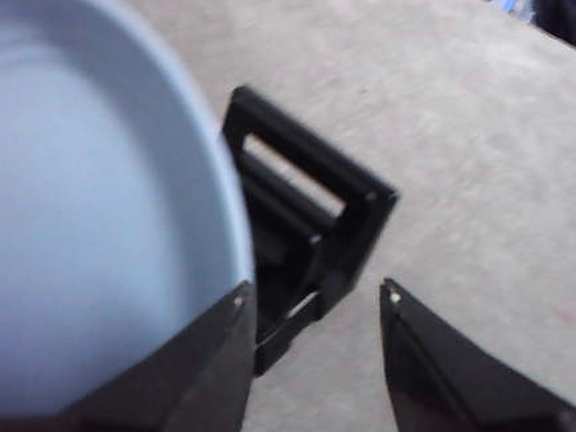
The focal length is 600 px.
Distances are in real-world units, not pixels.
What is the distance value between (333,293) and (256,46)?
0.294 metres

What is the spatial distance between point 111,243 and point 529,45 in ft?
2.200

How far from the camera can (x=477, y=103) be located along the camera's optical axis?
581 millimetres

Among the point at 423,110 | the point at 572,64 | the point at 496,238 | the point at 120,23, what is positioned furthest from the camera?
the point at 572,64

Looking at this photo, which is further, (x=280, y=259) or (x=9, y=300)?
(x=280, y=259)

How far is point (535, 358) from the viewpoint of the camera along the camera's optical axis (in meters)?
0.362

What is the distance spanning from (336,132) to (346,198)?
0.566 feet

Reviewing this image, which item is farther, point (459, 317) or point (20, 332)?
point (459, 317)

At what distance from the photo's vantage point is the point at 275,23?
0.595 meters

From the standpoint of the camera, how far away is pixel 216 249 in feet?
0.580

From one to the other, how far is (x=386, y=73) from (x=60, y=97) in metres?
0.426

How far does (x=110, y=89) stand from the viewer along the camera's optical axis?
0.638ft

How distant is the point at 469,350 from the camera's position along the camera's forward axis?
0.097 metres

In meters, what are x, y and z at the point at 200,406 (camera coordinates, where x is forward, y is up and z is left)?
(0.094, -0.029, 0.013)

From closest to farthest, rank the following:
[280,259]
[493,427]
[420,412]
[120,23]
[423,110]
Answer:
[493,427] < [420,412] < [120,23] < [280,259] < [423,110]

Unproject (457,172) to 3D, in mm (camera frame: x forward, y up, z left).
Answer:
(486, 36, -140)

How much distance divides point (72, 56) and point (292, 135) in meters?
0.154

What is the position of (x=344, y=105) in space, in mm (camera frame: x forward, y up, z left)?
(518, 97, -49)

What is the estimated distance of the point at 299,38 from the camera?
1.917 ft

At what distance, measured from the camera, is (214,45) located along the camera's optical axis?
535 mm

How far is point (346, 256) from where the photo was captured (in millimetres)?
336
